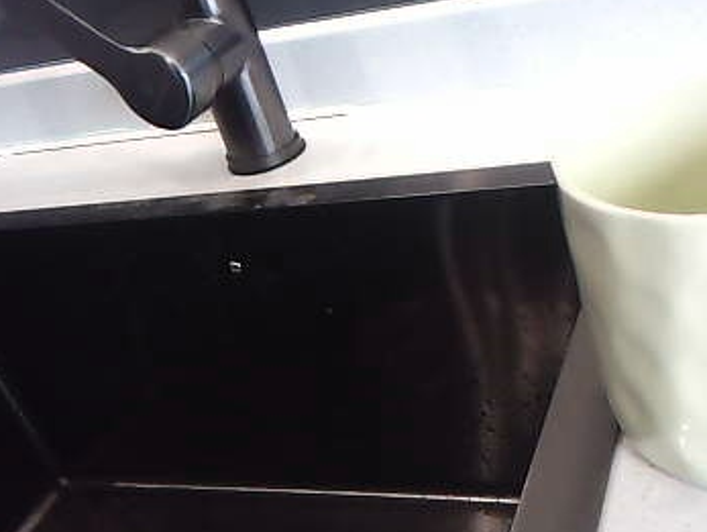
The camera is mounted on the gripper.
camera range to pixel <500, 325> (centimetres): 47
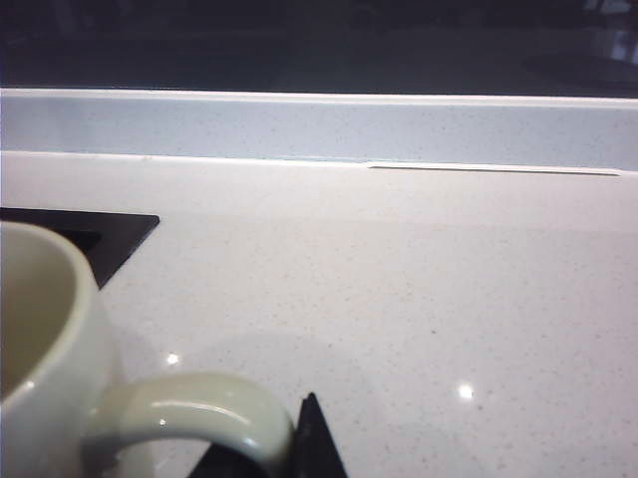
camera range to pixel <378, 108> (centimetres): 36
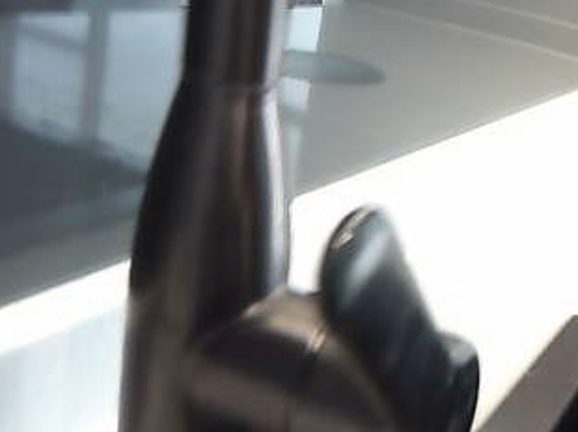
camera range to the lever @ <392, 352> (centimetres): 15
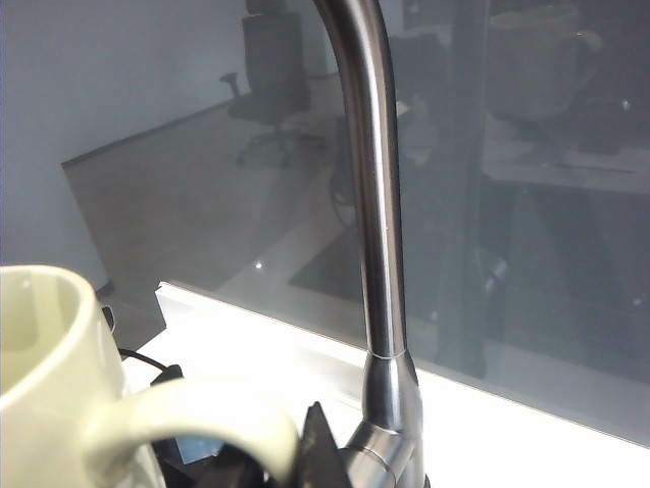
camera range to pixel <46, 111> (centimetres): 52
